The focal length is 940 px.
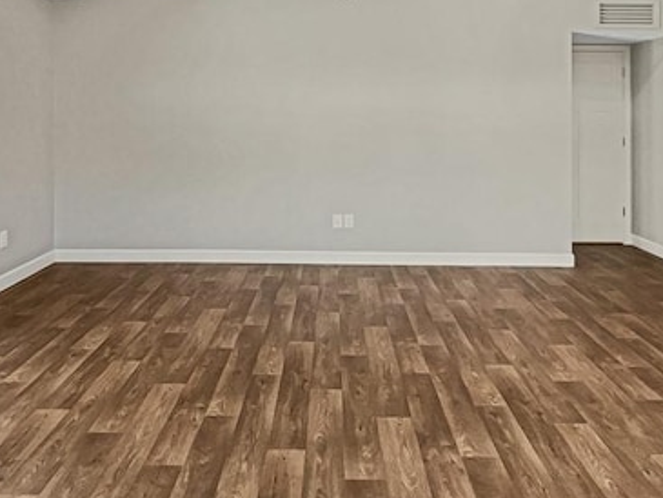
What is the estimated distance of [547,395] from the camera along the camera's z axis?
14.6ft

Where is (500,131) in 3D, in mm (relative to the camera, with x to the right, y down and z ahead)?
(1509, -1042, 8435)

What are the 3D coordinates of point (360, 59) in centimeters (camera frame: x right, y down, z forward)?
(26, -169, 848)

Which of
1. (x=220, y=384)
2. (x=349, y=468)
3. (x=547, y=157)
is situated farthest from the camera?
(x=547, y=157)

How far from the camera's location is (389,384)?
15.2 feet

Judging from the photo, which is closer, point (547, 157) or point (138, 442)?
point (138, 442)

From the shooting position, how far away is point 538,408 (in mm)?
4239

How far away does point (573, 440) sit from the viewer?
3792mm

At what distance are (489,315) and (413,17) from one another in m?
3.27

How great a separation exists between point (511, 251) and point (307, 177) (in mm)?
1960

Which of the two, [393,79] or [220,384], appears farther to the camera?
[393,79]

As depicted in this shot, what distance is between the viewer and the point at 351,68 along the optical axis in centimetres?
849

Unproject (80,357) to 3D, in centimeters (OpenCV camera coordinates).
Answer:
(-139, 60, 516)

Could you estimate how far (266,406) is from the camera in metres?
4.26

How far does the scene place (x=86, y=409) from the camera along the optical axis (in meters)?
4.19

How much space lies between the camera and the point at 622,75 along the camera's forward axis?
9.50 m

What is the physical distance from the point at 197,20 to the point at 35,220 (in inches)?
90.1

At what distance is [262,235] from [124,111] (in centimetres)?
169

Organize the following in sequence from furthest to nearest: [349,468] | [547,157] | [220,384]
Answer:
[547,157], [220,384], [349,468]

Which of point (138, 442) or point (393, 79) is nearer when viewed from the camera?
point (138, 442)

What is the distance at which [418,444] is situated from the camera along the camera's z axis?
12.3 feet

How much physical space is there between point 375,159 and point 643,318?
3.14 meters

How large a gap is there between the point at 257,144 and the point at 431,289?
2.32 m
